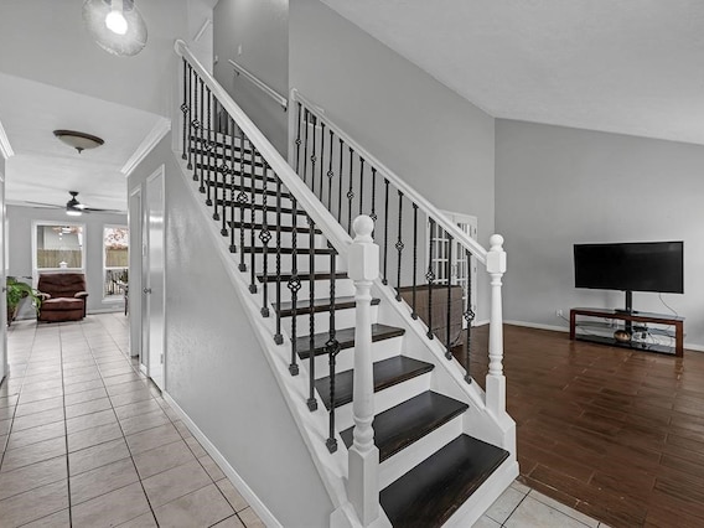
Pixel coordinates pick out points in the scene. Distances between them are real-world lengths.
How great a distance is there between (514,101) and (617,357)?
3739 mm

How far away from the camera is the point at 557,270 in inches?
234

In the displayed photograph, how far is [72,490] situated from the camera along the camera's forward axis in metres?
1.95

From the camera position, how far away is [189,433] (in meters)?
2.58

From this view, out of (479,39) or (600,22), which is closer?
(600,22)

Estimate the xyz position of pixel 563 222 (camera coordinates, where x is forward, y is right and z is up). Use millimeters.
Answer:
(5878, 3548, 696)

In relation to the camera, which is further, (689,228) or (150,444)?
(689,228)

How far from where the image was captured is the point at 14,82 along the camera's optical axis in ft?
7.80

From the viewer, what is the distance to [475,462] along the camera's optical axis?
182cm

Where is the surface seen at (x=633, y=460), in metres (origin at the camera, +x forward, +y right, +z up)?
(2.19, 1.76, -1.23)

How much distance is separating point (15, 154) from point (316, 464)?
15.5 ft

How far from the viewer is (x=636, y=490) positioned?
1916mm

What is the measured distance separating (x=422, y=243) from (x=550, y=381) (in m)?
2.27

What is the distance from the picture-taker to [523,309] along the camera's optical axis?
20.7 ft

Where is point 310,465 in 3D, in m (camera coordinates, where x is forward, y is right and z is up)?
(1.44, -0.17, -0.84)

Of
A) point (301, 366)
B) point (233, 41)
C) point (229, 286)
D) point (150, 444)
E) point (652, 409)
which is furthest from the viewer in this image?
point (233, 41)

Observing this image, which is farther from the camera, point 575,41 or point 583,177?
point 583,177

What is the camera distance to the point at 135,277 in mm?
4402

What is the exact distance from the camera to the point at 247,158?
3.76 m

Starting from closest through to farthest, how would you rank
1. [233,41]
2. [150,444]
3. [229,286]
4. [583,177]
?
[229,286], [150,444], [233,41], [583,177]

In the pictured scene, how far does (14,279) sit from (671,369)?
1079cm

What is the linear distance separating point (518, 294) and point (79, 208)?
26.9 feet

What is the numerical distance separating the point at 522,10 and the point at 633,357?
13.8 ft
